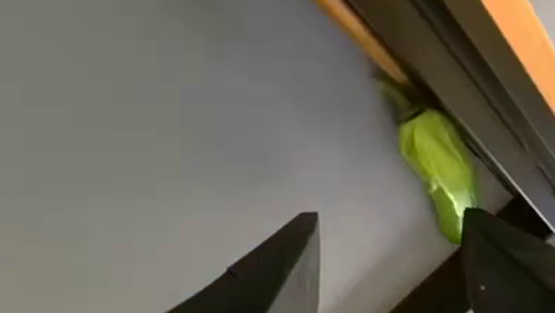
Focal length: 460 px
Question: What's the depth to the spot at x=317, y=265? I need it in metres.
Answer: 0.101 metres

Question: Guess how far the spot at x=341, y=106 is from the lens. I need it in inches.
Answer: 4.9 inches

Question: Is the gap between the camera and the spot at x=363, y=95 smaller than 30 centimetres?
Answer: yep

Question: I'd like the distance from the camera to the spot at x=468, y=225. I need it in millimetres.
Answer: 94 millimetres

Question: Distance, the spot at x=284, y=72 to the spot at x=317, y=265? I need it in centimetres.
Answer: 4.9 centimetres

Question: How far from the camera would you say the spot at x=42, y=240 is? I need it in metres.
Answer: 0.127 metres

